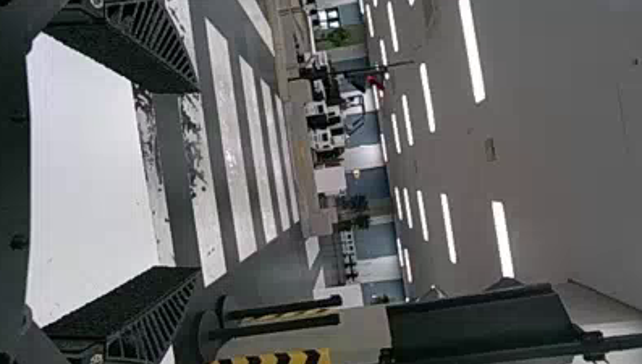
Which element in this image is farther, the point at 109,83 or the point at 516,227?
the point at 516,227

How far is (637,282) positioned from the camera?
2085 millimetres

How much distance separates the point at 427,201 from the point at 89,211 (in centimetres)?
791.8

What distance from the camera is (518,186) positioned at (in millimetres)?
3422

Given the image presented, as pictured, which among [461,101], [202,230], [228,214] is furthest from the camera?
[461,101]

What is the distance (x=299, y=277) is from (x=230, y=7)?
4022mm

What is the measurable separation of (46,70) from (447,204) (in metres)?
6.350

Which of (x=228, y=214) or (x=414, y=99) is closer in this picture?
(x=228, y=214)

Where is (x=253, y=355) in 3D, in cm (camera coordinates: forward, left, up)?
(237.2, 45.7, -116.7)

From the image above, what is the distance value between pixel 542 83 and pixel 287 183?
3.960 meters

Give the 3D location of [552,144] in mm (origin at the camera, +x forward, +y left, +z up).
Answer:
(2737, -1828, 294)

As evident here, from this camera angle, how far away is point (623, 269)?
218.8 centimetres

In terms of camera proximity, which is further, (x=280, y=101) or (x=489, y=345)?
(x=280, y=101)

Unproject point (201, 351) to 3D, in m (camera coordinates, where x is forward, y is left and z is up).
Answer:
(2.172, 0.737, -1.048)

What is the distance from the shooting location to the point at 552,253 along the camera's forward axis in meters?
2.971

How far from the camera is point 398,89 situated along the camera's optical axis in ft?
30.253

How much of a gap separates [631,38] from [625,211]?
997 millimetres

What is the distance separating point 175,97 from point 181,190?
64.0cm

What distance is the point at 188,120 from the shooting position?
2.548 m

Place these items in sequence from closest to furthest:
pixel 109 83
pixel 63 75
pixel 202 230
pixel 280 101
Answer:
pixel 63 75
pixel 109 83
pixel 202 230
pixel 280 101

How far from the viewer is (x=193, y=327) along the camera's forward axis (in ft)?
7.150

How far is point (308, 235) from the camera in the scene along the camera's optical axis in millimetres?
6738

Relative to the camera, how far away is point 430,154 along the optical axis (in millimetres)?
6896
